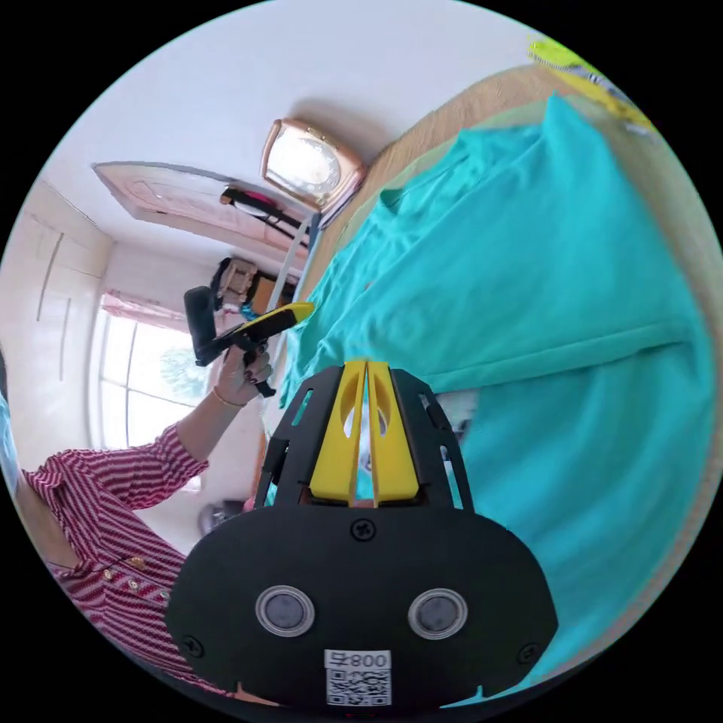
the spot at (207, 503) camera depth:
269 cm
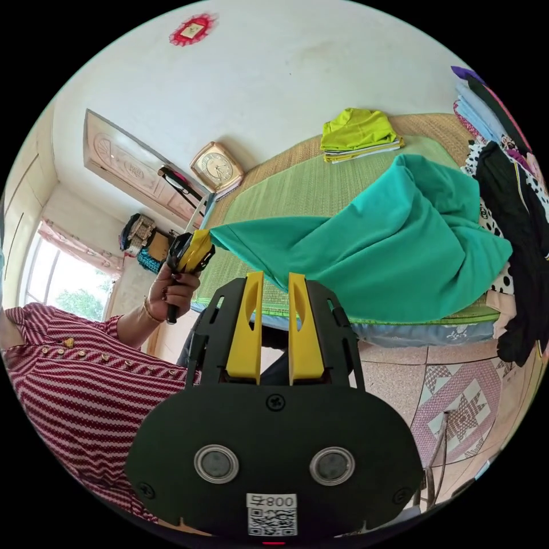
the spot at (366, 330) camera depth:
29 cm
